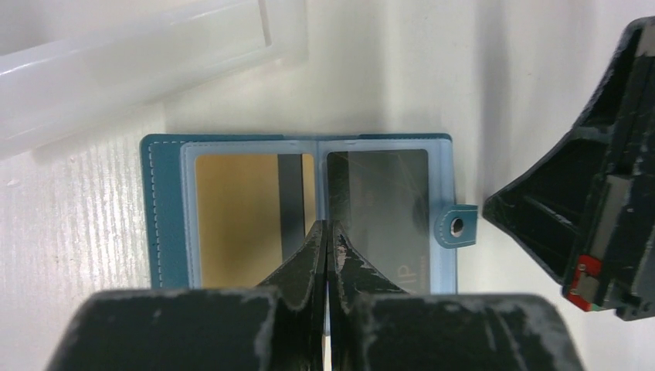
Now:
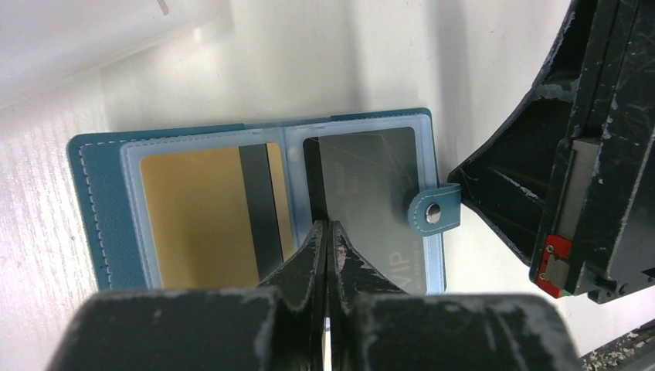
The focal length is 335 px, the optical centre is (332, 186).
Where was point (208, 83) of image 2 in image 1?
[281, 101]
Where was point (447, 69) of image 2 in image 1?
[488, 104]
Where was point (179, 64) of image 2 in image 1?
[260, 83]
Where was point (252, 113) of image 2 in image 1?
[315, 129]
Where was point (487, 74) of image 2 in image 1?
[525, 112]
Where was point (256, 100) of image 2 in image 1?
[319, 118]
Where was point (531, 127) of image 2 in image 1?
[565, 162]
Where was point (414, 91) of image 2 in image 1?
[456, 122]
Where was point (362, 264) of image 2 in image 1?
on the gripper
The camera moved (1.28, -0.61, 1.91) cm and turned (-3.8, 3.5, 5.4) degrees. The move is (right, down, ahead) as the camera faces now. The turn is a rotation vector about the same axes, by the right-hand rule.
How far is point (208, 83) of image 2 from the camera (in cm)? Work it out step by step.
In image 1: (281, 101)
Lens distortion: small
With the camera's turn undone = (281, 101) rotated by (3.8, -3.5, -5.4) degrees = (250, 82)
Parallax in x = 250 - 208 = 42 px
Pixels from centre = 250 - 332 = -82 px
Depth = (focal length · move right - pixels from centre · move ahead) / parallax = (335 · 1.28 - (-82) · 1.91) / 42 = (428.8 - (-156.62)) / 42 = 585.42 / 42 = 13.9 cm
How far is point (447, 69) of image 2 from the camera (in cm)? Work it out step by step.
In image 1: (488, 104)
Lens distortion: small
With the camera's turn undone = (488, 104) rotated by (3.8, -3.5, -5.4) degrees = (457, 69)
Parallax in x = 457 - 447 = 10 px
Pixels from centre = 457 - 332 = 125 px
Depth = (focal length · move right - pixels from centre · move ahead) / parallax = (335 · 1.28 - 125 · 1.91) / 10 = (428.8 - 238.75) / 10 = 190.05 / 10 = 19.0 cm
